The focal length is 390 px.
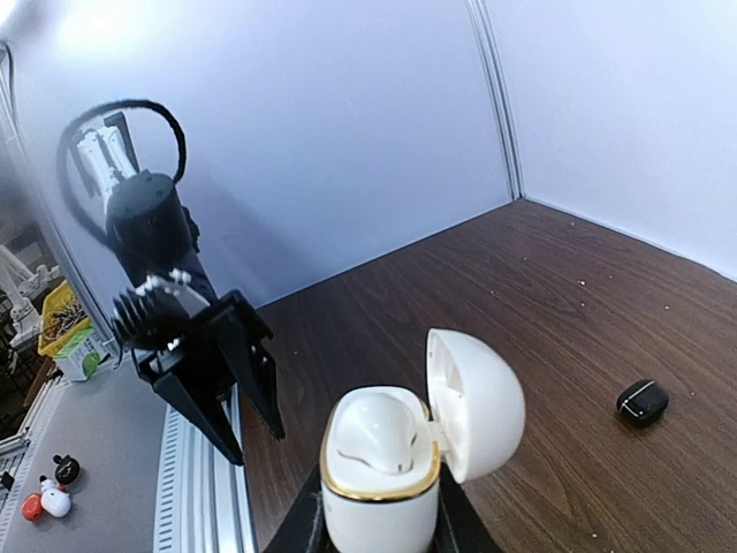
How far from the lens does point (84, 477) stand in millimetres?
421

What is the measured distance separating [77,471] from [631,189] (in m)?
1.036

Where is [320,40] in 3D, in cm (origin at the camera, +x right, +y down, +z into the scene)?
(-10.4, -45.5, 66.6)

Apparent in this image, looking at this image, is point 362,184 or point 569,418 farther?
point 362,184

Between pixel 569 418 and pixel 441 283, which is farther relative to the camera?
pixel 441 283

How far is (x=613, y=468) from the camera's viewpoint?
0.278 m

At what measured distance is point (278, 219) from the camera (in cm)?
76.6

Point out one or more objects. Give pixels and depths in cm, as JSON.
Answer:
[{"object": "white charging case", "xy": [385, 461], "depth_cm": 6.2}]

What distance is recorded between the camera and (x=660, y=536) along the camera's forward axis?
20.4cm

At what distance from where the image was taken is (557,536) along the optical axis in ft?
0.804

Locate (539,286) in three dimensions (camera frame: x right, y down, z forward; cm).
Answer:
(25.2, 1.8, 55.9)

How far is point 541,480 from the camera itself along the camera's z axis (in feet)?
0.975

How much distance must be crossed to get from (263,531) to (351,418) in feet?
1.169

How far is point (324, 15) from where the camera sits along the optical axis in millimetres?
648

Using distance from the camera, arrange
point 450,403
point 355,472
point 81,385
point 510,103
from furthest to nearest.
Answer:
point 510,103, point 81,385, point 450,403, point 355,472

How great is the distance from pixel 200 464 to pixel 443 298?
0.425m

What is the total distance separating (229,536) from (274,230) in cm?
57.8

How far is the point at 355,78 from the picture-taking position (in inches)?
28.18
